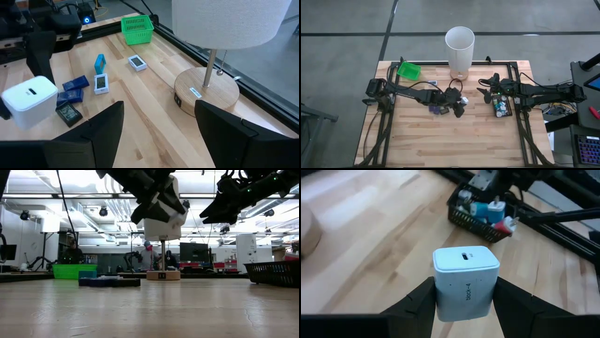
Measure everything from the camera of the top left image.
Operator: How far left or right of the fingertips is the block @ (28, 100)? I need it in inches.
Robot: Left by 4.8 inches.
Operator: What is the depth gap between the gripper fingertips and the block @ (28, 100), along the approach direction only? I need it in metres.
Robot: 0.030 metres.
